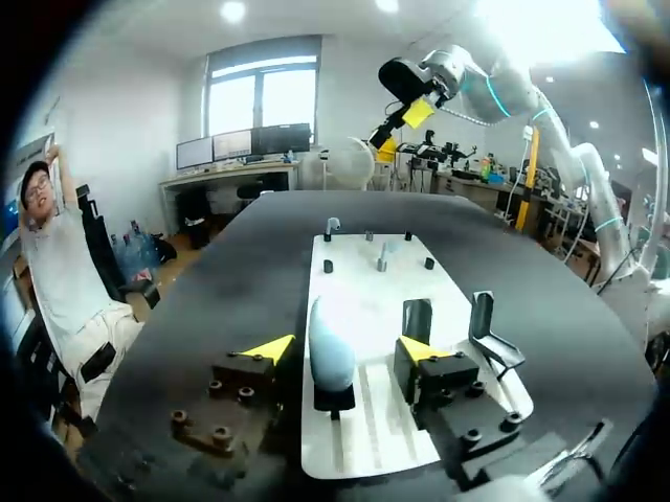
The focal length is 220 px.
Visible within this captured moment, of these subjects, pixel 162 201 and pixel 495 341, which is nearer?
pixel 495 341

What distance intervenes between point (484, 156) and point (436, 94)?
3.068 meters

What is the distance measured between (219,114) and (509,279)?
10.731ft

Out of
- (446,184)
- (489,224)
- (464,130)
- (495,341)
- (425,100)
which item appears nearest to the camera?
(495,341)

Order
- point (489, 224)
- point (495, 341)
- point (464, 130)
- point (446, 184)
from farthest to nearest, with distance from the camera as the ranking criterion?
1. point (464, 130)
2. point (446, 184)
3. point (489, 224)
4. point (495, 341)

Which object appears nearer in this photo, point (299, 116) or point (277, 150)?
point (277, 150)

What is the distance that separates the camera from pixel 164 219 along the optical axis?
1967mm

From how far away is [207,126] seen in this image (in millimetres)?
2137

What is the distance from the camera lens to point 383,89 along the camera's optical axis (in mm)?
2107

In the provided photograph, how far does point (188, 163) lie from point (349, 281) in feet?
8.974

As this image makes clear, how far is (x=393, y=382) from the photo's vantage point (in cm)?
12.4

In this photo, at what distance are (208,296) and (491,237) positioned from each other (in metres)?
0.475

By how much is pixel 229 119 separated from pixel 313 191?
8.589 feet

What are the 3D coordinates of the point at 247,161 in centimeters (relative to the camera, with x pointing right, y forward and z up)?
(-105.6, 207.4, 102.5)

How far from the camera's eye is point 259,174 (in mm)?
2297

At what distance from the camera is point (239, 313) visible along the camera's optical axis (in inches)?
7.36

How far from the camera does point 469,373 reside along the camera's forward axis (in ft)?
0.210

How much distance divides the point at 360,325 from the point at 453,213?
1.442ft

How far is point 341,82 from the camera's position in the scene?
2072 millimetres

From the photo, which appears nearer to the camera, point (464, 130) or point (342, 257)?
point (342, 257)

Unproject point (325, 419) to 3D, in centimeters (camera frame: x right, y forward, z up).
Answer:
(-1.1, 10.0, -9.4)

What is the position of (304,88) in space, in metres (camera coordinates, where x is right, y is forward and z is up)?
(-0.506, 2.129, 2.087)

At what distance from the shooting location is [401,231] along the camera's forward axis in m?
0.368
